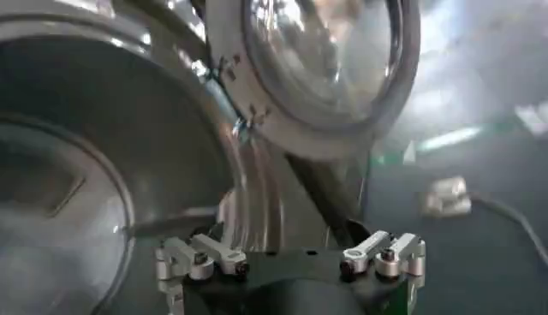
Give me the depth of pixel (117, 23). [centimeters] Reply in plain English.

Pixel (117, 23) lies at roughly 40.2 centimeters from the camera.

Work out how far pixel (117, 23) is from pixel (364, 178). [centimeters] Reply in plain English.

Between pixel (117, 23) and pixel (364, 178), the distance is 98.8 centimeters.

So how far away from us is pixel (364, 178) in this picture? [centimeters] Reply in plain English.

From the viewpoint of this photo, pixel (364, 178) is 114.8 centimeters away.

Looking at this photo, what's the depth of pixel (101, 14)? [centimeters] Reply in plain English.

Pixel (101, 14) has a depth from the camera of 38.4 centimeters.

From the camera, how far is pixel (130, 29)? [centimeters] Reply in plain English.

The depth at pixel (130, 29) is 41.8 centimeters.

